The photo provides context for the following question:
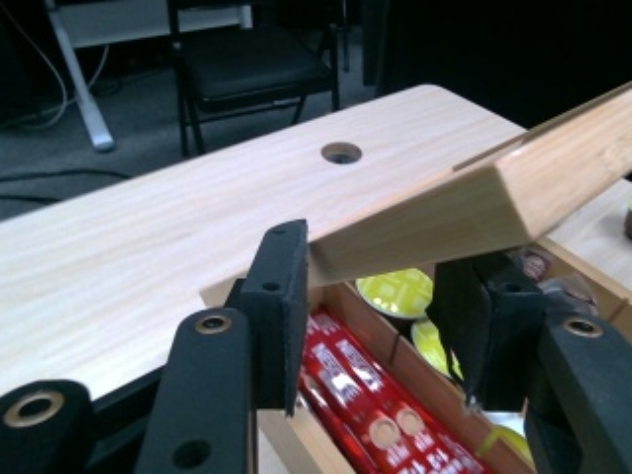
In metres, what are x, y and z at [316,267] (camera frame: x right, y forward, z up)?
(0.000, 0.126, -0.009)

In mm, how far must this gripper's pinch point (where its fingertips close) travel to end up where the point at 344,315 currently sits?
179

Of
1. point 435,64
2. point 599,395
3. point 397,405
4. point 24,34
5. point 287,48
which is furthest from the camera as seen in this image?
point 24,34

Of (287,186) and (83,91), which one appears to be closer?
(287,186)

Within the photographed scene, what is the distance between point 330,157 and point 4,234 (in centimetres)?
34.4

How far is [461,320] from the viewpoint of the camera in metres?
0.09

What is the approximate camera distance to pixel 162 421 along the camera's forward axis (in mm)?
52

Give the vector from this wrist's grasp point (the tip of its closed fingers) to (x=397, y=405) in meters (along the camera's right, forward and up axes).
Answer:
(0.031, 0.124, -0.087)

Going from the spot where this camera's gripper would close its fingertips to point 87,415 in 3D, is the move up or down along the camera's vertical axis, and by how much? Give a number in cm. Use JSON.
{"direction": "down", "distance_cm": 1.7}

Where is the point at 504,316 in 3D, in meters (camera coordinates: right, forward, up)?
(0.032, 0.072, -0.014)

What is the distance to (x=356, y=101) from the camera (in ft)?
6.36

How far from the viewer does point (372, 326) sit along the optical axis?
0.26m

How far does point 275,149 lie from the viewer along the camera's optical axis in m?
0.52

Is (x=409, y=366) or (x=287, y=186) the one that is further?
(x=287, y=186)

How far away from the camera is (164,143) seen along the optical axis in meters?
1.68

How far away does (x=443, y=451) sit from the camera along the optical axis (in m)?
0.22

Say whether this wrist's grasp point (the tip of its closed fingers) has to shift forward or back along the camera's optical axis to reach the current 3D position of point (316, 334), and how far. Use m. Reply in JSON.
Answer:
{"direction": "forward", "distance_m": 0.153}

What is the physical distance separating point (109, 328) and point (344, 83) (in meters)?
1.95

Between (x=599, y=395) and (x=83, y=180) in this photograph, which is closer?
(x=599, y=395)

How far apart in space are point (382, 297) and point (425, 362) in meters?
0.05

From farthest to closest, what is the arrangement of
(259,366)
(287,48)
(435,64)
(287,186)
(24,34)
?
(24,34)
(435,64)
(287,48)
(287,186)
(259,366)

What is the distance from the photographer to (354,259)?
0.323 feet

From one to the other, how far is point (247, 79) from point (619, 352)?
1.20 metres

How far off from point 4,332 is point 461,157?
48.2cm

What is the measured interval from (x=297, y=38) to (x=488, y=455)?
138.3 centimetres

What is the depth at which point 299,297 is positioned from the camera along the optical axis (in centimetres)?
8.6

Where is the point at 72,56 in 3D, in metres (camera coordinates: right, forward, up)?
(-0.935, 1.687, 0.695)
